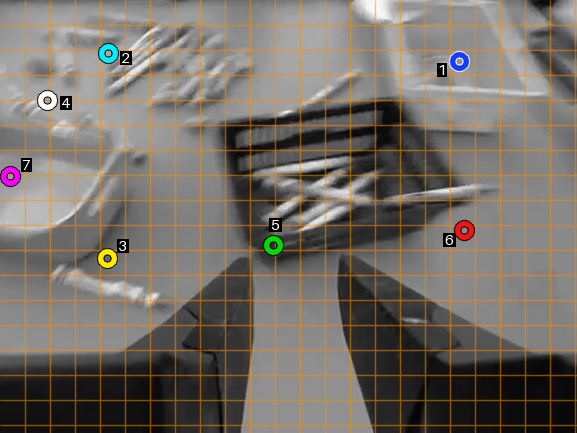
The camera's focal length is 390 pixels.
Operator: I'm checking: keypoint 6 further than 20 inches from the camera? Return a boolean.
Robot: False
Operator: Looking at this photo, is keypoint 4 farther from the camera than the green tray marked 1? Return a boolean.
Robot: False
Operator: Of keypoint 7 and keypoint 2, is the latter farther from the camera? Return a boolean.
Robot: True
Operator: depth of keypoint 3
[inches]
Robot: About 11.1 inches.
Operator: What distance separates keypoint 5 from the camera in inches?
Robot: About 10.6 inches.
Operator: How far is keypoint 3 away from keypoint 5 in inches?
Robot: About 5.0 inches.
